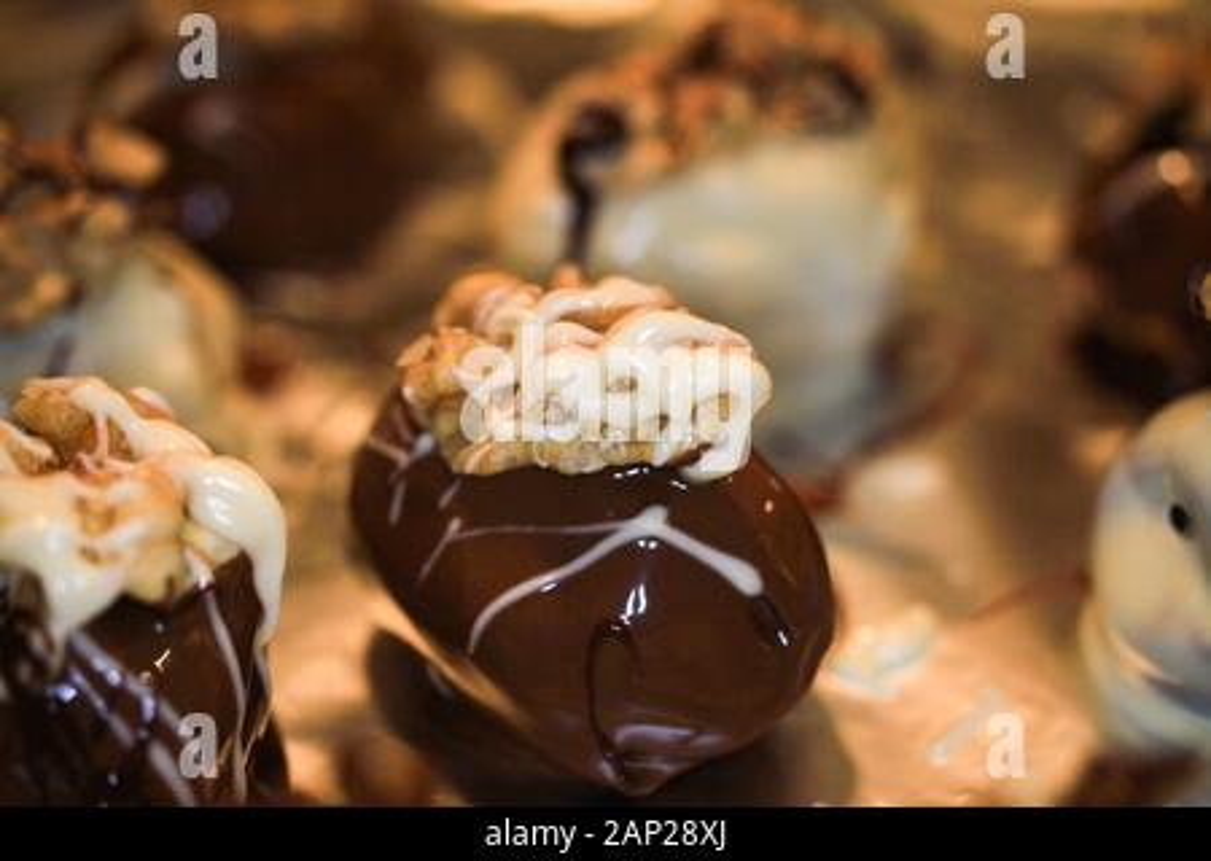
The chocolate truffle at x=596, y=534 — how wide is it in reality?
Probably around 3.0 cm.
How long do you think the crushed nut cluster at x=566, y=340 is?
My estimate is 2.6 cm.
